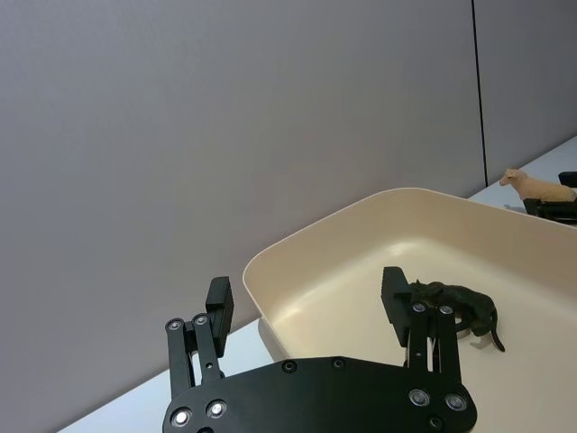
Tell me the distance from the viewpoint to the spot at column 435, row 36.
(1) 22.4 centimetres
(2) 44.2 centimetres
2
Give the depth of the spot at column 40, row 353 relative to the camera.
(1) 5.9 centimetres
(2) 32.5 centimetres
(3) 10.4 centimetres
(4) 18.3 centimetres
2
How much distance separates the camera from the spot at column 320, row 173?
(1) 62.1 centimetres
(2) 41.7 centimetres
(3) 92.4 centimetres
2
